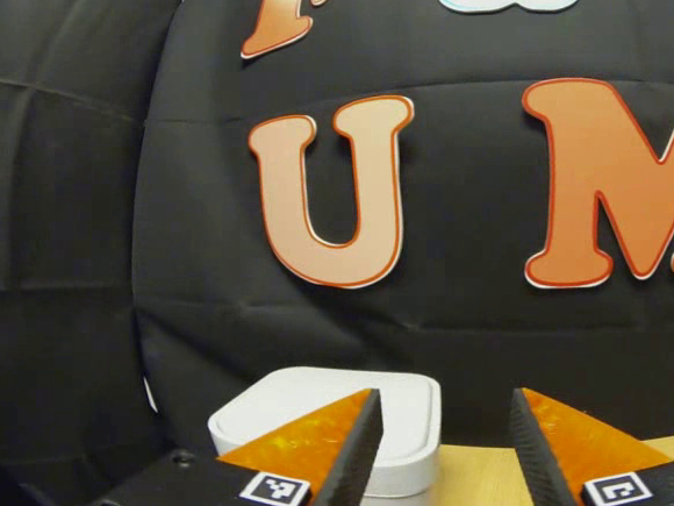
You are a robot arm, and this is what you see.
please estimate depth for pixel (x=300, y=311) 64.6 centimeters
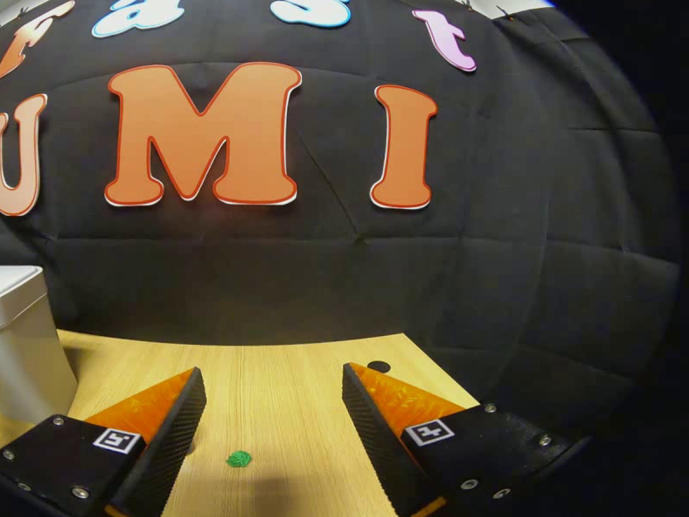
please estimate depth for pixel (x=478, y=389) 88.4 centimeters
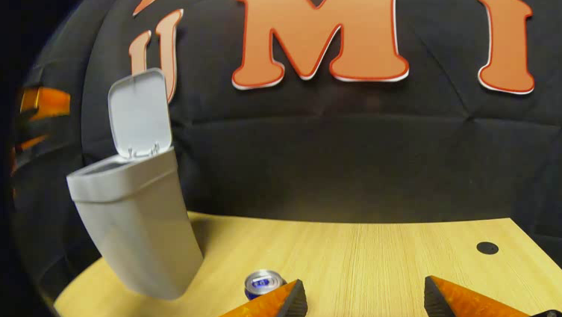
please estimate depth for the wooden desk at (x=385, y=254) 40.8 centimeters
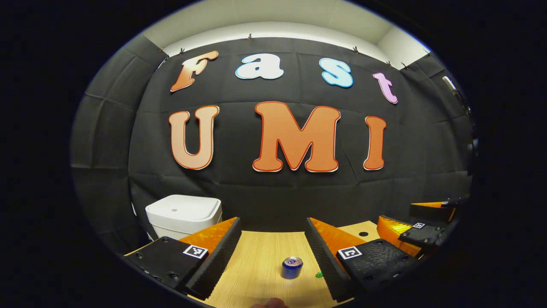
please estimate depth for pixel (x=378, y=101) 51.2 centimeters
